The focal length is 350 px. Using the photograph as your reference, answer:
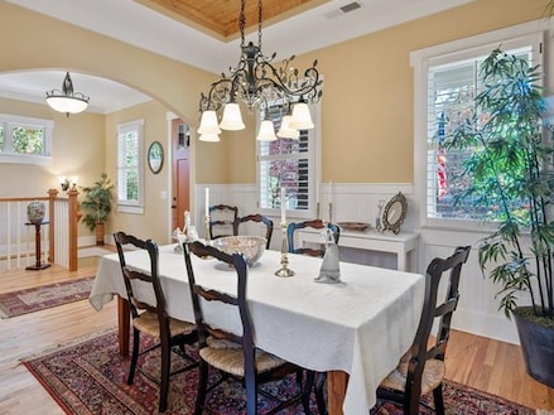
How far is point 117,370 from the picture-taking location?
2.43 metres

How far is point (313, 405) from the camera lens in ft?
7.13

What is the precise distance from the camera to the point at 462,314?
3274 mm

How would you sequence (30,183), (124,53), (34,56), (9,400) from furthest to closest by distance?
(30,183), (124,53), (34,56), (9,400)

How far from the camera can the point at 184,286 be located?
193 centimetres

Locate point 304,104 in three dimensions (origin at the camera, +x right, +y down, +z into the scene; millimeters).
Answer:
(165, -655, 2189)

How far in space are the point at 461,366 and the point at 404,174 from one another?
1657 millimetres

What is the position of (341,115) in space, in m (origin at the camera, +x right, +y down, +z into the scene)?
(0.68, -1.02, 3.85)

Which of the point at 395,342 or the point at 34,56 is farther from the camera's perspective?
the point at 34,56

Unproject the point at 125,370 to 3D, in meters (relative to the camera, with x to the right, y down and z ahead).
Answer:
(-1.08, 1.15, 2.43)

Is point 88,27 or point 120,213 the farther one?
point 120,213

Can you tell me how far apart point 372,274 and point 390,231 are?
1.39 m

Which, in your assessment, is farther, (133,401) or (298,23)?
(298,23)

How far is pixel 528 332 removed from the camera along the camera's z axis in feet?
8.29

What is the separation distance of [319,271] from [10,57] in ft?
10.0

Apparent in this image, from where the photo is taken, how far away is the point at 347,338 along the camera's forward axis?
1.39m

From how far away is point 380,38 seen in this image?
353cm

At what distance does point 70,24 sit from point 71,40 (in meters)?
0.15

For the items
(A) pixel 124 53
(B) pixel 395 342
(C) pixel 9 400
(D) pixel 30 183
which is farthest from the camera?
(D) pixel 30 183

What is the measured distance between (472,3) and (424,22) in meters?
0.38

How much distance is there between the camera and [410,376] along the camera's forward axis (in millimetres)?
1537

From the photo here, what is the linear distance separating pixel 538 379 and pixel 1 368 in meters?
3.67

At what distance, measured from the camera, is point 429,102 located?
3303 mm
